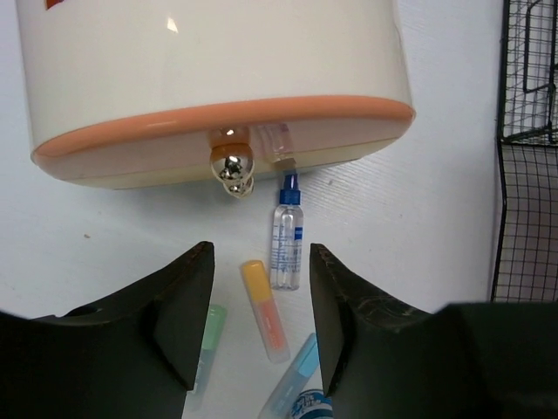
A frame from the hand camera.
- In this wrist-cam shot, is the bottle at pixel column 287, row 230 on the left or the right side of the fingers? Tell me briefly.
- I'm going with right.
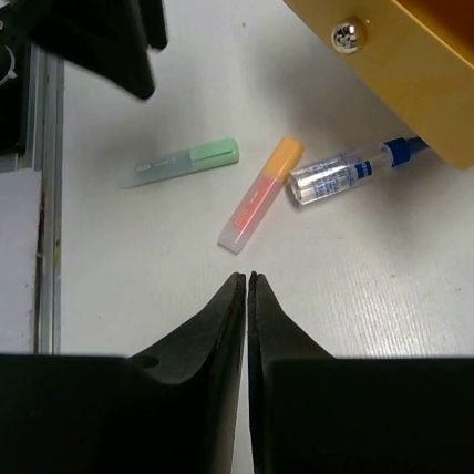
- In this wrist-cam shot, is the open orange drawer at pixel column 432, row 64 on the left or the right side of the fingers? Tell me briefly.
- I'm going with right.
